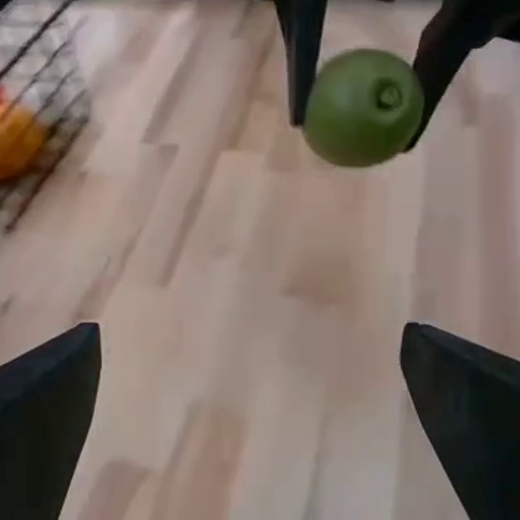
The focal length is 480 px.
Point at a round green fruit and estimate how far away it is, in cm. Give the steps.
Pixel: (364, 100)
Opposite edges: (350, 165), (379, 51)
Span in the image = sqrt((379 - 350)**2 + (165 - 51)**2) = 118 px
True span ~ 4.3 cm
Depth = focal length * true span / span in the image = 480 * 4.3 / 118 = 17.5 cm
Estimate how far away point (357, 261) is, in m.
0.362
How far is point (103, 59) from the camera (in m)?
0.571
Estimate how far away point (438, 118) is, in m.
0.435
